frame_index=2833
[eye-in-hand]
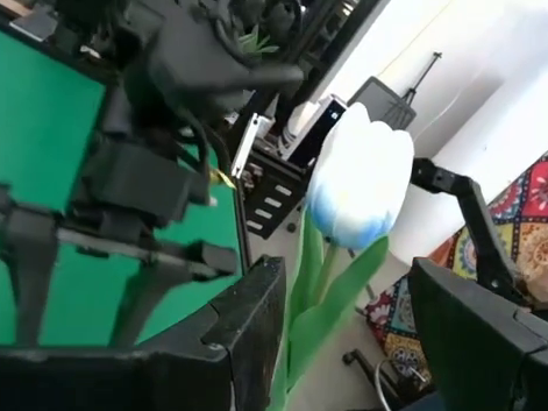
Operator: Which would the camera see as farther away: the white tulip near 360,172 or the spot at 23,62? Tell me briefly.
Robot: The more distant is the spot at 23,62.
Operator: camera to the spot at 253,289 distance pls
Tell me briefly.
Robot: Somewhere near 8.2 cm.
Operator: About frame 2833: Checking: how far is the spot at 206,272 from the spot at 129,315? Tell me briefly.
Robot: ~5.8 cm
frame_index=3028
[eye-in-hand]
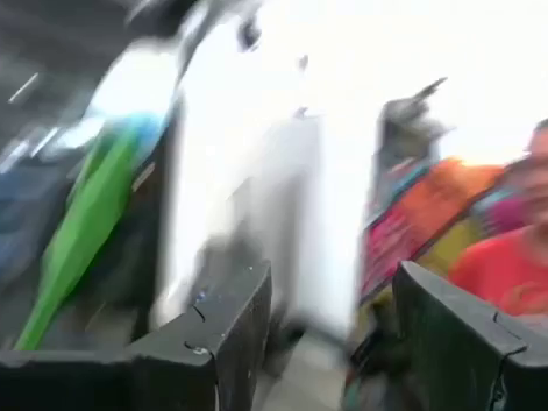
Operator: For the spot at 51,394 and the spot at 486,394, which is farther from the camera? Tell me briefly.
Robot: The spot at 486,394 is further.
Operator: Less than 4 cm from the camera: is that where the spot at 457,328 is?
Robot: no
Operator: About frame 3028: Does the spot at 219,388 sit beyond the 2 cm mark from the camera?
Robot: yes
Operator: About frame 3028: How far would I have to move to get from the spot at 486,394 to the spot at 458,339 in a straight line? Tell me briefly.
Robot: Roughly 1.0 cm in a straight line.
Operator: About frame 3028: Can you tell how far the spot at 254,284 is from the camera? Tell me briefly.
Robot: That's 8.7 cm.
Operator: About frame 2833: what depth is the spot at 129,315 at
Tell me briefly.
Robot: The camera is 25.7 cm from the spot at 129,315.
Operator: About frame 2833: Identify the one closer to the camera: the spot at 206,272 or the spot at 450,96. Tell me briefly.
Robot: The spot at 206,272 is nearer the lens.
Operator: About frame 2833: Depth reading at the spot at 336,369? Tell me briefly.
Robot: The camera is 207.0 cm from the spot at 336,369.
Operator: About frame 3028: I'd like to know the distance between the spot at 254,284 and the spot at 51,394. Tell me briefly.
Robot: It's about 5.3 cm.
